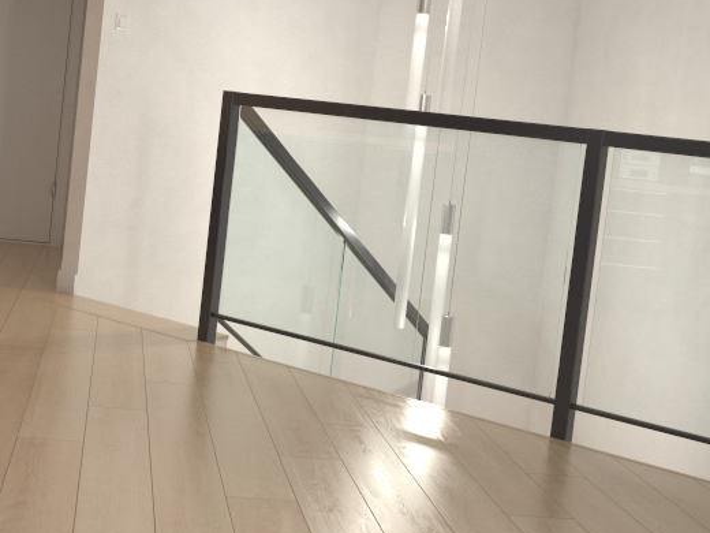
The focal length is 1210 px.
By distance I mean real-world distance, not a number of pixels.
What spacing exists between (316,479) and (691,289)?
1326 millimetres

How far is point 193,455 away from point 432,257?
4.26 feet

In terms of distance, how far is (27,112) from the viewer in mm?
6887

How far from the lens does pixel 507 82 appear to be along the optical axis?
740cm

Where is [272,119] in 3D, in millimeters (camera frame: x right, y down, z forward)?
(-318, -565, 4623)

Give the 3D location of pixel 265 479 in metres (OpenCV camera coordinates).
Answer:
(-0.24, 0.55, 3.20)

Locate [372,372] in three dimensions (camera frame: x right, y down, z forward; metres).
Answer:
(0.08, 0.51, 5.94)

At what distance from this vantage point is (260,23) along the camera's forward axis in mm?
6279

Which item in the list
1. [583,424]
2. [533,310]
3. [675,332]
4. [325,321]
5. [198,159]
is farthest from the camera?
[583,424]

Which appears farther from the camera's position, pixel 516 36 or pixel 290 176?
pixel 516 36

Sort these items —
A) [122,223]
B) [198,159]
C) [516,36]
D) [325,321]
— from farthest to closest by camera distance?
[516,36], [198,159], [122,223], [325,321]

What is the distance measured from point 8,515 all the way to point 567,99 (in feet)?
17.9

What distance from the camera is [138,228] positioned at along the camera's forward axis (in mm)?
5787

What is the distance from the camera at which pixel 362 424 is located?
3873mm

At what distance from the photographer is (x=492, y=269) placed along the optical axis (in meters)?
4.13

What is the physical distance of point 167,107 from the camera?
5804 mm

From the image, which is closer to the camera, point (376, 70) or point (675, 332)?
point (675, 332)

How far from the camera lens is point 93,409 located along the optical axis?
3.65 m

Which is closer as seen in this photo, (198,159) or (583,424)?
(198,159)

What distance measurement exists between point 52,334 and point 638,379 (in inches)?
85.8

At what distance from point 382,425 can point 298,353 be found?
61.2 inches

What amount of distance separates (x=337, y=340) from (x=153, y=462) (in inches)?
54.7

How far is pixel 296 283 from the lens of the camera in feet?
15.1
